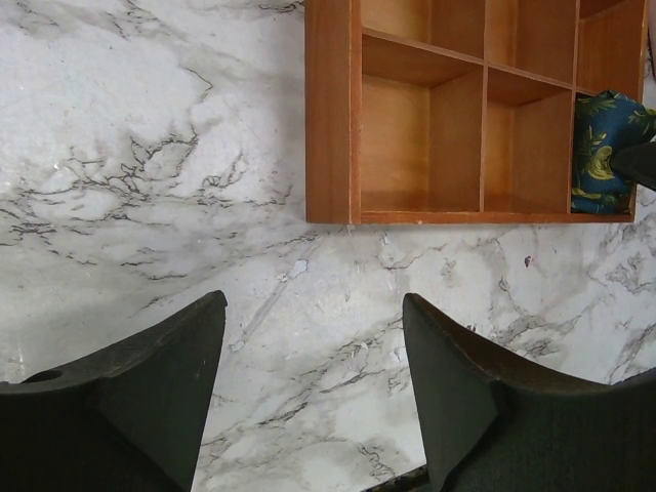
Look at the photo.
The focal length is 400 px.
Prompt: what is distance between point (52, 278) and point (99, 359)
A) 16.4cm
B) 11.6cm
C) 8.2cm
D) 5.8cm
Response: B

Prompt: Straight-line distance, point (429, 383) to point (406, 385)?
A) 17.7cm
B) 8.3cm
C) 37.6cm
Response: A

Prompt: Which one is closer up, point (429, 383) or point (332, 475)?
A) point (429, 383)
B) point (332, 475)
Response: A

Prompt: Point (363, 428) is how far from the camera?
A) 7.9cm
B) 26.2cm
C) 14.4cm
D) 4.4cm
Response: B

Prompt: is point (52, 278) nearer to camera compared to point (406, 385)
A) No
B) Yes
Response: B

